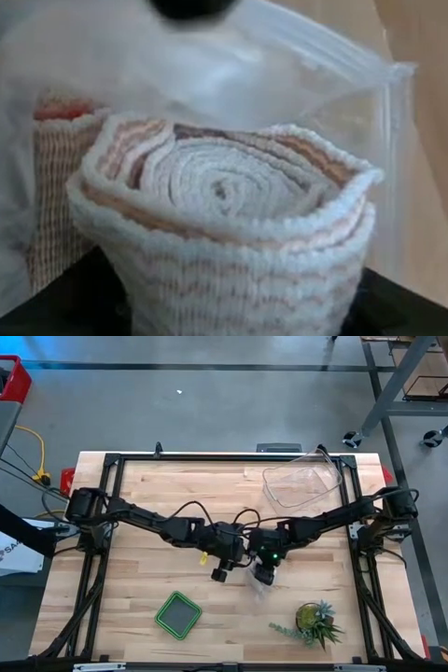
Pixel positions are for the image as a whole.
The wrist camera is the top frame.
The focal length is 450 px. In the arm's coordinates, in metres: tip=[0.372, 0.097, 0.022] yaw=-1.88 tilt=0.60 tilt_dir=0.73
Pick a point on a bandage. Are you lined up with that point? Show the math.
Bandage: pixel (227, 253)
Going straight down, the gripper lands at: (249, 216)
Offset right in the picture ≈ 0.024 m (as if seen from straight overhead; perspective puts the point's pixel left of the landing spot)
Offset up in the picture ≈ 0.010 m (as if seen from straight overhead; perspective puts the point's pixel below the landing spot)
Picture right, in the arm's axes = (cos(yaw), sin(yaw)) = (cos(-1.88), sin(-1.88)) = (-0.304, -0.953)
Picture up, in the arm's axes = (-sin(yaw), cos(yaw)) = (0.953, -0.304)
Move = offset right × picture right + offset up × picture up = 0.024 × (-0.304, -0.953) + 0.010 × (0.953, -0.304) = (0.002, -0.026) m
New position = tip + move = (0.372, 0.097) + (0.002, -0.026) = (0.374, 0.071) m
Distance to move = √(0.002² + (-0.026)²) = 0.026 m
Lined up (within 0.02 m)? 0.026 ≥ 0.02, so no
